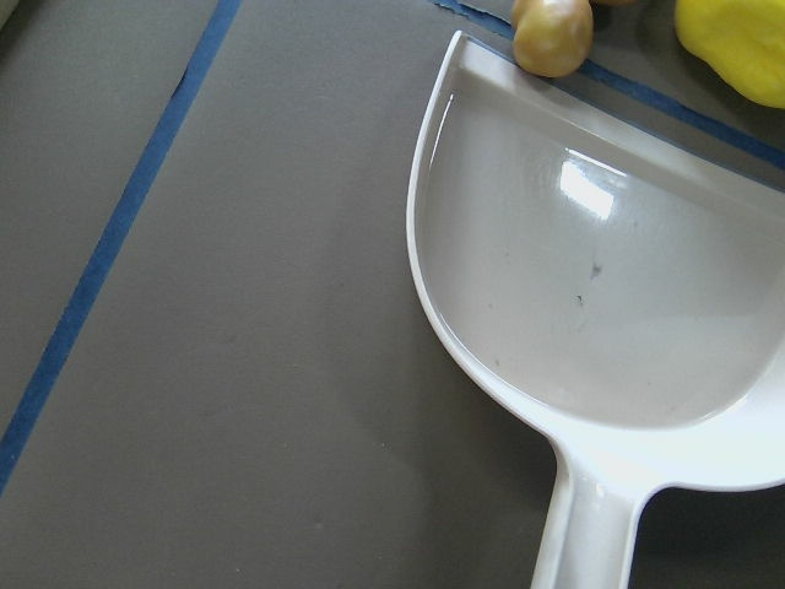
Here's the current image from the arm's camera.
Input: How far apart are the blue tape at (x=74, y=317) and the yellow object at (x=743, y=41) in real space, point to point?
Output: 33.7 cm
